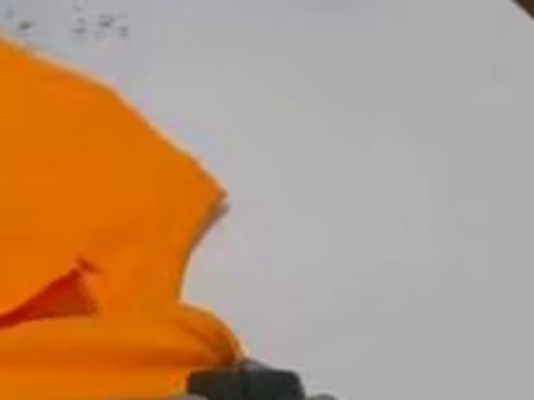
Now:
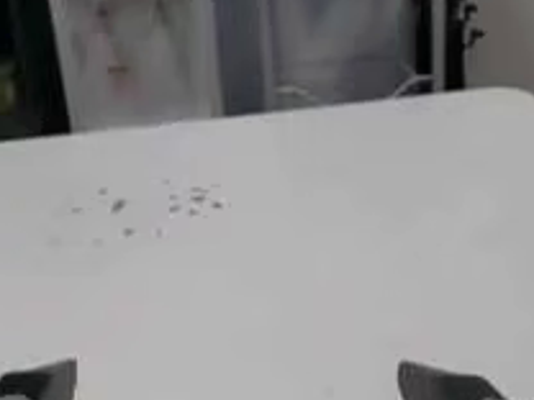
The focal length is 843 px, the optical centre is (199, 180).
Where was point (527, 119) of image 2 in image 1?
out of view
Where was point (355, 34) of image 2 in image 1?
out of view
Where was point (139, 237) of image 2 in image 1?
[42, 54]
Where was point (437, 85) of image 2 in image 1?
out of view
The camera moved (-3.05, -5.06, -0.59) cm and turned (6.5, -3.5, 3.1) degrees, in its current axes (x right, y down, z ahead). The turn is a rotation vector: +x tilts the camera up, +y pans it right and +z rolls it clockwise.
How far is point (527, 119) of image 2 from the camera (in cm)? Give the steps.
Match in image 1: out of view, so can't triangulate
Depth ~ 64.9 cm
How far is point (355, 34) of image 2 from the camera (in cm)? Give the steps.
Match in image 1: out of view, so can't triangulate
Depth ~ 198.1 cm
